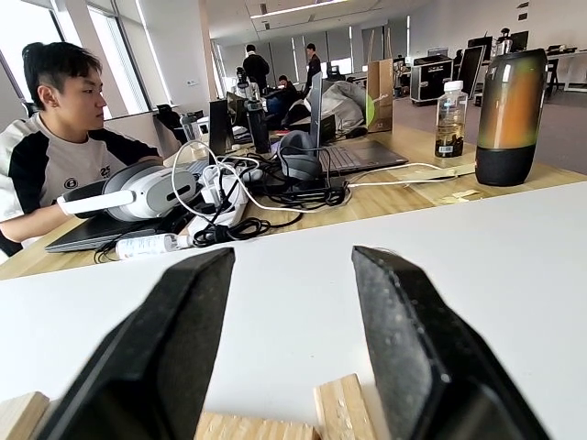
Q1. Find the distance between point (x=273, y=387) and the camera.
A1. Somewhere near 0.238 metres.

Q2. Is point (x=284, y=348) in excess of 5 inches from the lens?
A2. yes

